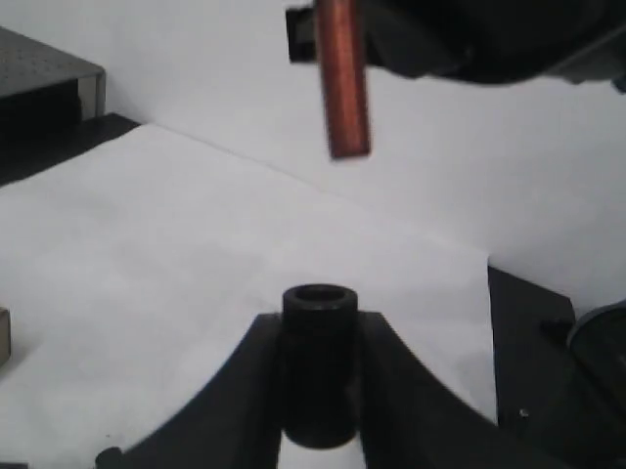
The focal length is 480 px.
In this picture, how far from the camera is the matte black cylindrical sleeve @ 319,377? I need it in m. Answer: About 0.104 m from the camera.
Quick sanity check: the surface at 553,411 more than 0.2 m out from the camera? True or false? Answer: True
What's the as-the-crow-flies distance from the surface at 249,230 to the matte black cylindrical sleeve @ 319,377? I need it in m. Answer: ~0.496 m
